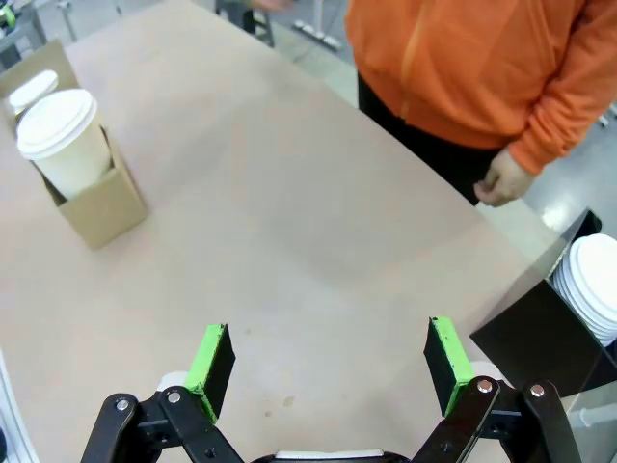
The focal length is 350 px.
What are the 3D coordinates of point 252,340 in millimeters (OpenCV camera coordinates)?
(-55, 99, 329)

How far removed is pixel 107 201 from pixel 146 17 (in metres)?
0.682

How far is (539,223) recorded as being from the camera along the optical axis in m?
1.435

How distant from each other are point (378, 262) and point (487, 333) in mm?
137

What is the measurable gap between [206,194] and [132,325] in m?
0.180

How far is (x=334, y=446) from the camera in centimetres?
27.8

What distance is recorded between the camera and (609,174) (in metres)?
1.609

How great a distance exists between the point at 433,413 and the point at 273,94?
1.597ft

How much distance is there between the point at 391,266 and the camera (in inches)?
14.55

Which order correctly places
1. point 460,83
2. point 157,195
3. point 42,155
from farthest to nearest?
point 157,195 → point 460,83 → point 42,155

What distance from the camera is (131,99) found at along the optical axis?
0.525 meters

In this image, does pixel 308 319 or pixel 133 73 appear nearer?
pixel 308 319

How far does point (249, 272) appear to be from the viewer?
36.6 centimetres

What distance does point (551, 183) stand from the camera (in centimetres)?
155.0

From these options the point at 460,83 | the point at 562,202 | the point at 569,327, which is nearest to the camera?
the point at 569,327

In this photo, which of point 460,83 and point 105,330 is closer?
point 105,330

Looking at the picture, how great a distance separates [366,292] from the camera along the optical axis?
1.165 ft

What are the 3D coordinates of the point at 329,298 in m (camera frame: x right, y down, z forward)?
(0.021, 0.061, 0.352)

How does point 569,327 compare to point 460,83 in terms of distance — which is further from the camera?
point 460,83

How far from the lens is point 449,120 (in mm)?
439

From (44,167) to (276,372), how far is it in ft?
0.981

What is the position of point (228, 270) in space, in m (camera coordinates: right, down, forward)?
(-0.086, 0.034, 0.367)

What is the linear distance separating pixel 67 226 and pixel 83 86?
36.4cm
